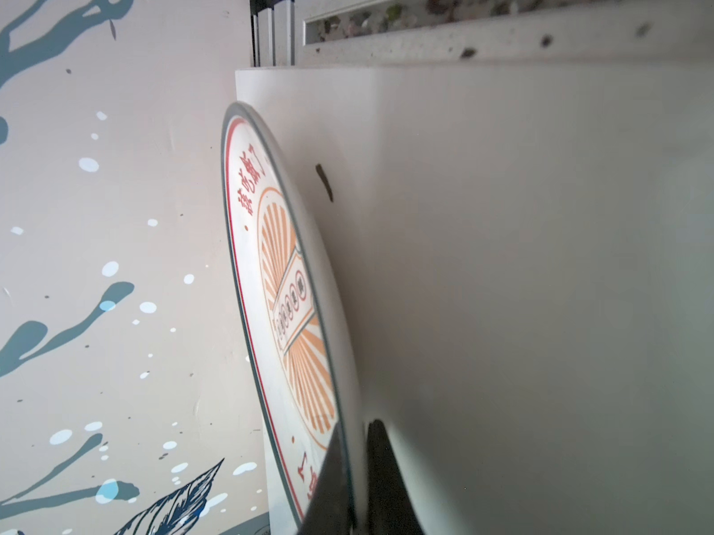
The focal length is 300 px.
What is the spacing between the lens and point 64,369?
0.229 metres

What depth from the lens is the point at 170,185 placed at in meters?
0.210

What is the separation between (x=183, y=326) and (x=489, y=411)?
0.266 metres

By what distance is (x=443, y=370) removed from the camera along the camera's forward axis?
7.6cm

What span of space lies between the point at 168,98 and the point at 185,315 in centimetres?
15.7

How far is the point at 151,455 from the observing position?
0.998ft

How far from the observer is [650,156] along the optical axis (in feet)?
0.119

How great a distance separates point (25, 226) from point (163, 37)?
5.29 inches

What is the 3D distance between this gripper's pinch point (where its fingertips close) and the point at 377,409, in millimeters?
16

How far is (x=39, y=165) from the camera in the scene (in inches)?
6.79

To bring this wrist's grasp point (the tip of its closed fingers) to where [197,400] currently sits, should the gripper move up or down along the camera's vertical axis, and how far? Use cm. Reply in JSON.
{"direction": "down", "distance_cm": 7.4}

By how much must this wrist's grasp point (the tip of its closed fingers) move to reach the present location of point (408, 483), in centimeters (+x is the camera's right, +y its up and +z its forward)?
(1.7, -1.8, 0.6)

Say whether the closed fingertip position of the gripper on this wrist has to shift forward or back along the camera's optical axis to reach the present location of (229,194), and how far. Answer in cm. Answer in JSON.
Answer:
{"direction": "forward", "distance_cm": 9.0}

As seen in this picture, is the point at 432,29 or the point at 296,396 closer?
the point at 432,29

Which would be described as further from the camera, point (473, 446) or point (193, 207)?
point (193, 207)

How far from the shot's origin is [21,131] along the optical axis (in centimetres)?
16.3

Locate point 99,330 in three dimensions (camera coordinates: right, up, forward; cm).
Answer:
(-19.4, -4.4, 22.9)

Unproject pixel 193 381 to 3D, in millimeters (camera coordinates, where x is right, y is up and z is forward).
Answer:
(-157, -103, 291)

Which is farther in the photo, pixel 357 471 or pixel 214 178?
pixel 214 178

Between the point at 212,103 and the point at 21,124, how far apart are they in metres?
0.097

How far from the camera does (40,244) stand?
0.189 meters

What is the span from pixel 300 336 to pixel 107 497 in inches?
12.85

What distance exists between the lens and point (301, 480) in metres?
0.153

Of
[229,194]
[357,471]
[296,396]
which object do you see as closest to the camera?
[357,471]

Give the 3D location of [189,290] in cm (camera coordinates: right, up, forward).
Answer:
(-13.9, -1.8, 25.1)

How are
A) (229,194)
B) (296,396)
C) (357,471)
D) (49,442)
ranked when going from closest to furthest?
(357,471)
(296,396)
(229,194)
(49,442)

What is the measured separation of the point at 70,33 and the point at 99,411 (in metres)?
0.259
